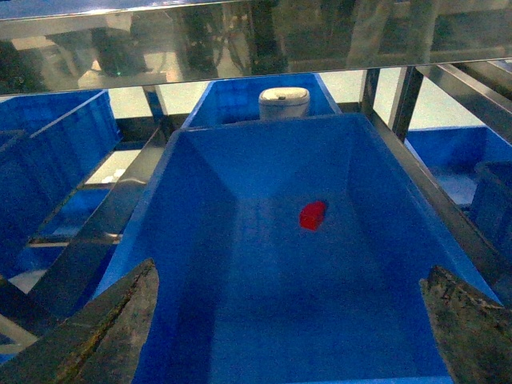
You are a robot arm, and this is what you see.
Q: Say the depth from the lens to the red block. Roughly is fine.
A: 59 centimeters.
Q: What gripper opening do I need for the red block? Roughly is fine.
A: 5 centimeters.
